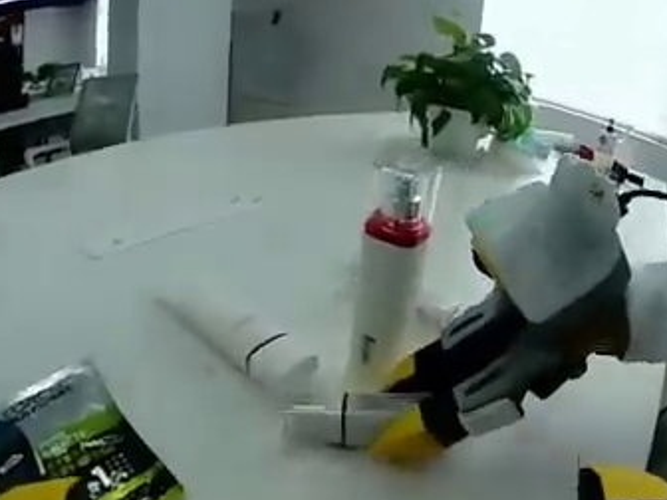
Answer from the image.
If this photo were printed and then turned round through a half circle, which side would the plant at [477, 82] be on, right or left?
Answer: Left.
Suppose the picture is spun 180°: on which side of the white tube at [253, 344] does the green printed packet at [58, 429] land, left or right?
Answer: Right.
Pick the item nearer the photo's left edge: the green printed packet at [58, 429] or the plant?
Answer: The green printed packet.
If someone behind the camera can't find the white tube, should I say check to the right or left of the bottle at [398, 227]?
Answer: Left.
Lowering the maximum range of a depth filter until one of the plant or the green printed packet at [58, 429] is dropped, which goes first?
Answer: The plant.
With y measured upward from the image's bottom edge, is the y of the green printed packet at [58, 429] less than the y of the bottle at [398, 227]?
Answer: Yes.
